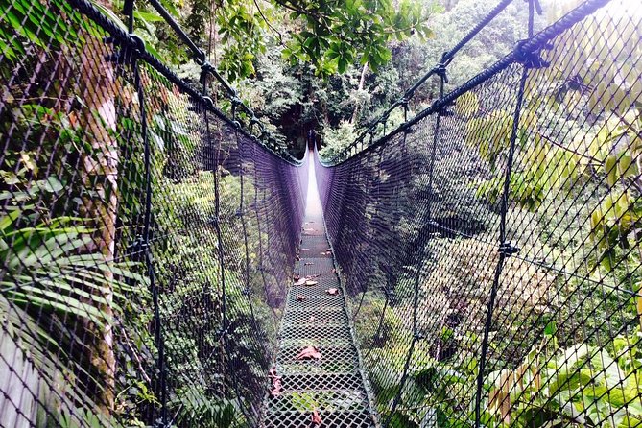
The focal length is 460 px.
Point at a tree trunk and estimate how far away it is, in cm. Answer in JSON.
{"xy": [102, 198], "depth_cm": 324.0}
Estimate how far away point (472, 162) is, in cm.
394.6
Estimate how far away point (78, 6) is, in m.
2.356
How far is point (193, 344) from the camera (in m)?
3.877
